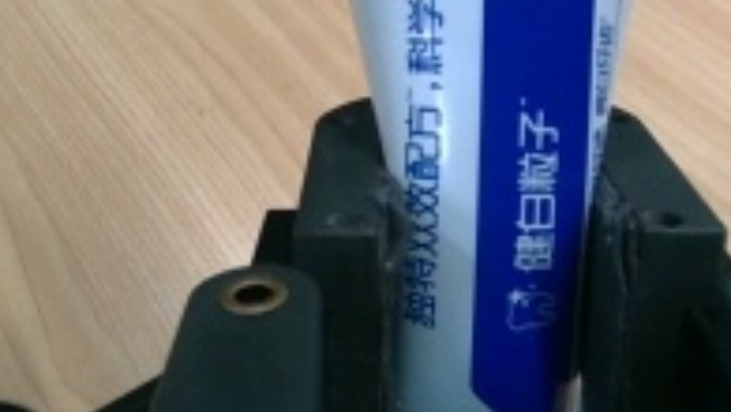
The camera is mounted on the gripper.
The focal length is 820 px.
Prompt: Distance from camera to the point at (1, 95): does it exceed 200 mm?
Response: yes

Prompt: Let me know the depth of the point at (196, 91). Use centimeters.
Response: 32.7 cm

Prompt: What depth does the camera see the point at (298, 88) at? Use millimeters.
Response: 327 mm

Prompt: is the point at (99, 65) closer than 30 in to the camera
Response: yes

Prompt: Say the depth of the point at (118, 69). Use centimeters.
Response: 33.7 cm

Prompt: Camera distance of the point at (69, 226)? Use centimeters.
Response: 28.8 cm

